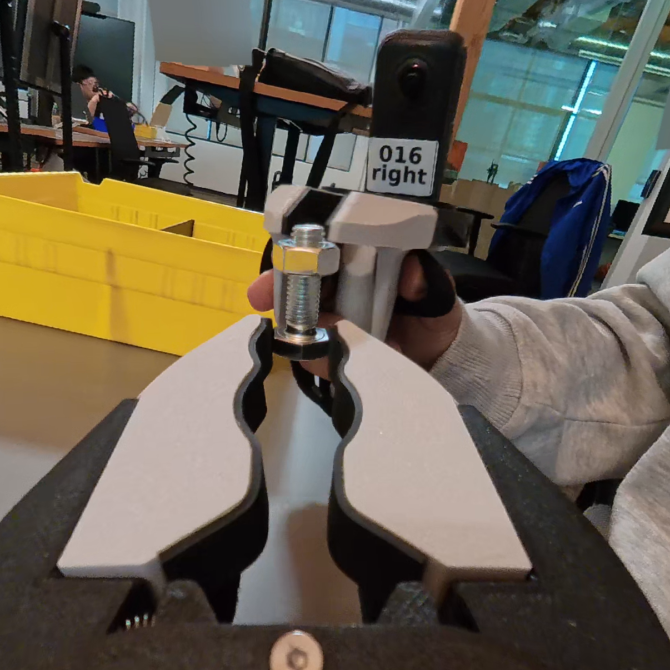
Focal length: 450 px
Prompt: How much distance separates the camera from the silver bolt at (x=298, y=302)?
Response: Roughly 0.13 m.

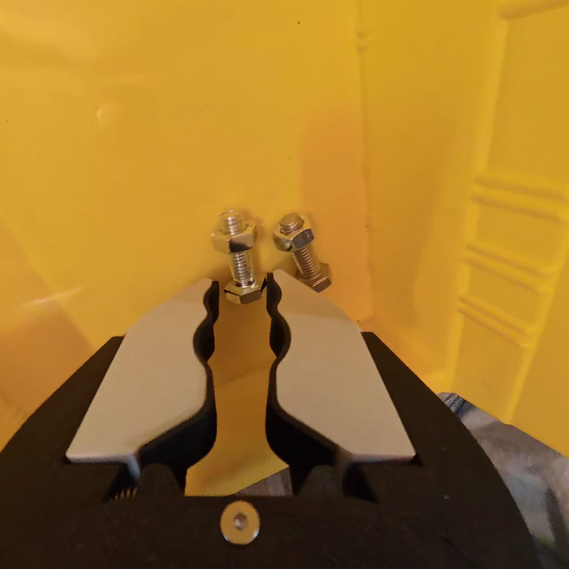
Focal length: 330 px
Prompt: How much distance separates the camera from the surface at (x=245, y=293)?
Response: Roughly 0.14 m.

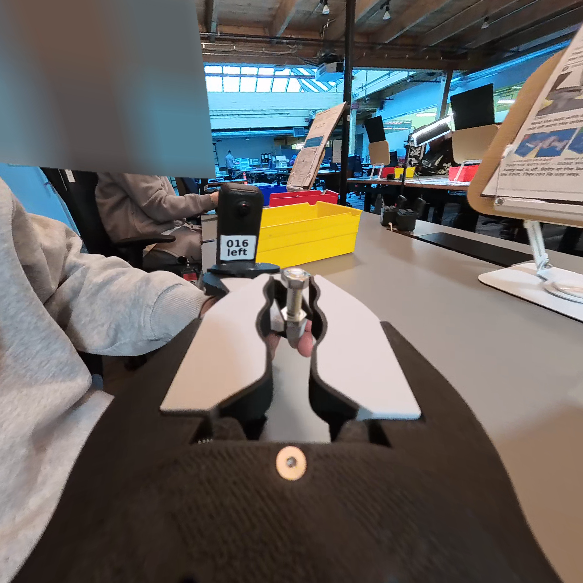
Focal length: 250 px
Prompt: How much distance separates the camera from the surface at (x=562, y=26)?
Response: Roughly 4.81 m.

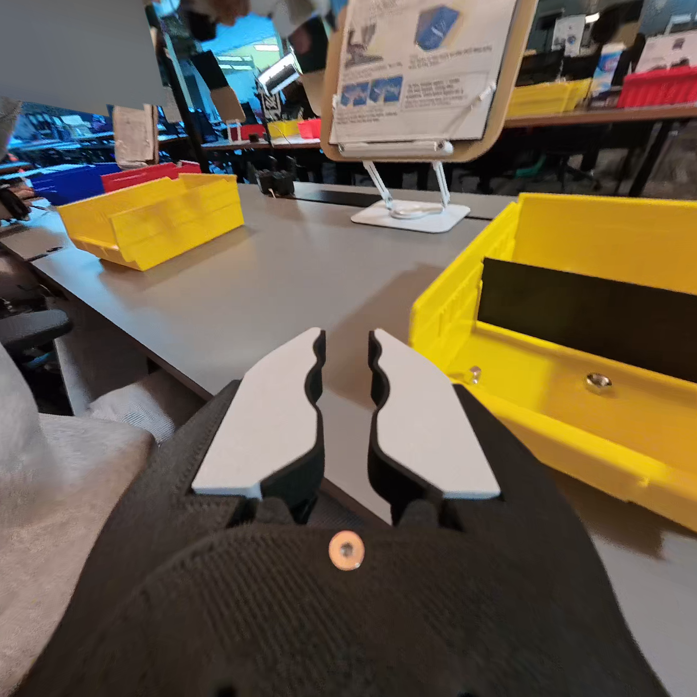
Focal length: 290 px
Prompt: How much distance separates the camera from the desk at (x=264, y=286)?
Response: Roughly 0.46 m.

